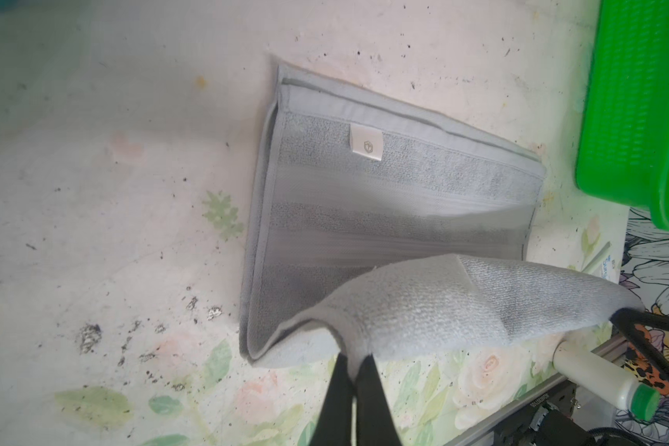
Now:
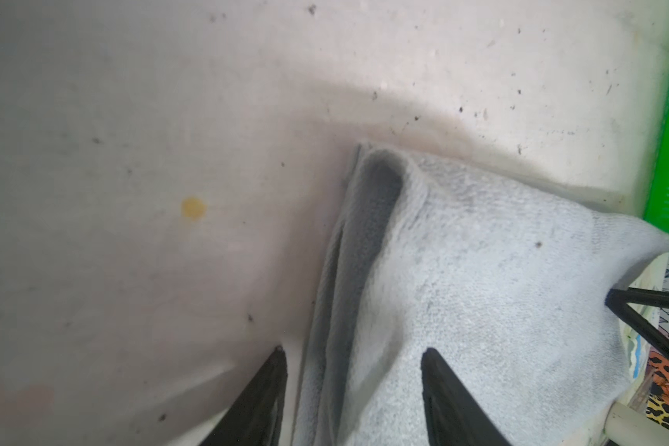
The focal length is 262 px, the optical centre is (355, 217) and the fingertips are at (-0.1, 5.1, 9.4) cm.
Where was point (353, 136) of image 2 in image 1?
[283, 59]
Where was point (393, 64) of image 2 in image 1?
[307, 22]
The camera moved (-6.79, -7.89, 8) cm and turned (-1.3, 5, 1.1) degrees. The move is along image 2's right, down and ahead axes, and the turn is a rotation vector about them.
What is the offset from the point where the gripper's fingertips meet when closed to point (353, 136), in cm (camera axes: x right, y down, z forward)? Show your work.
Match in image 1: (283, 59)
Lens distortion: small
Corrected for the turn = (283, 59) rotated by (1.3, -5, -1.1) degrees = (253, 48)
Shift in x = 253 - 353 = -100 px
Pixels from centre = 253 - 355 = -102 px
Depth = (focal length * move right - pixels from centre * move ahead) / shift = (262 * (-6.79) - (-102) * 8) / (-100) = (-1778.98 - (-816)) / (-100) = -962.98 / (-100) = 9.6 cm
Right of the camera ~ -0.1 cm
Down from the camera ~ -2.8 cm
Offset = (right, down, depth) - fingertips = (-0.1, -2.8, 9.6) - (-0.1, 5.1, 9.4) = (0.0, -7.9, 0.2) cm
If I closed now, would that point be between the fingertips? no
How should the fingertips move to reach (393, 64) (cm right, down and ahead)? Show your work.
Match in image 1: (307, 22)
Lens distortion: small
Corrected for the turn = (307, 22) rotated by (1.3, -5, -1.1) degrees = (278, 10)
Shift in x = 278 - 393 = -115 px
Pixels from centre = 278 - 355 = -77 px
Depth = (focal length * move right - pixels from centre * move ahead) / shift = (262 * (-6.79) - (-77) * 8) / (-115) = (-1778.98 - (-616)) / (-115) = -1162.98 / (-115) = 10.1 cm
Right of the camera ~ 1.5 cm
Down from the camera ~ -5.5 cm
Offset = (right, down, depth) - fingertips = (1.5, -5.5, 10.1) - (-0.1, 5.1, 9.4) = (1.6, -10.6, 0.7) cm
If I closed now, would that point be between the fingertips? no
